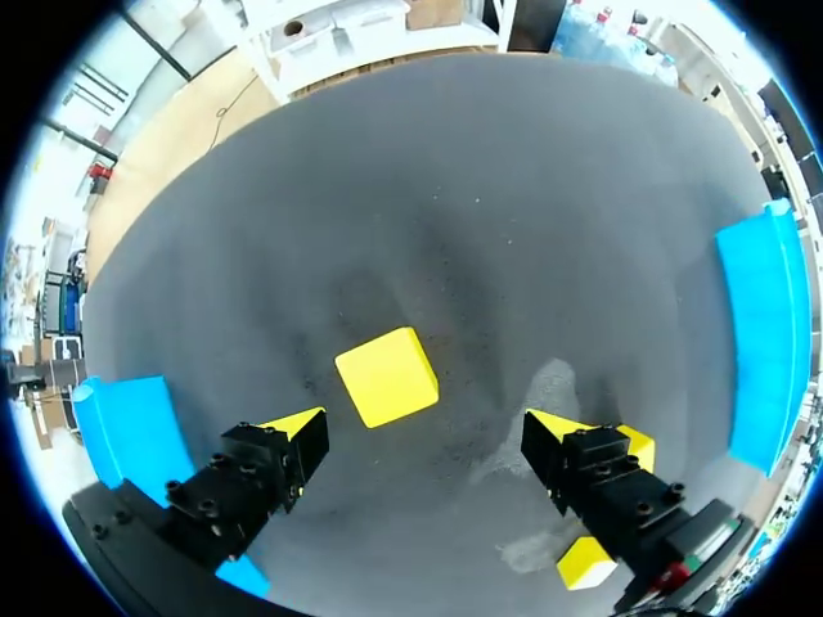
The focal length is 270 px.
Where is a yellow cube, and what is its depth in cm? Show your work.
Position in the image: (387, 373)
Endpoints: (351, 395), (427, 360)
Span in the image = √((427 − 351)² + (395 − 360)²) = 84 px
Actual span ≈ 3.2 cm
Distance = focal length × actual span ÷ span in the image = 270 × 3.2 ÷ 84 = 10.3 cm
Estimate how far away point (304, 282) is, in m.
0.128
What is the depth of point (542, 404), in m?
0.120
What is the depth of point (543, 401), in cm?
12.0
